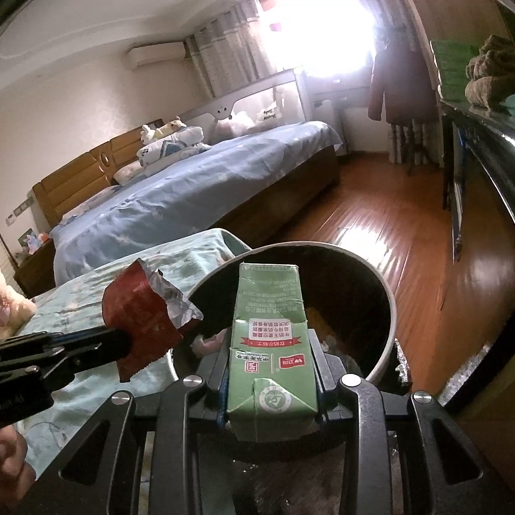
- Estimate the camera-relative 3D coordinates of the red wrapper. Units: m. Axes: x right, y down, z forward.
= (-0.068, 0.018, 0.118)
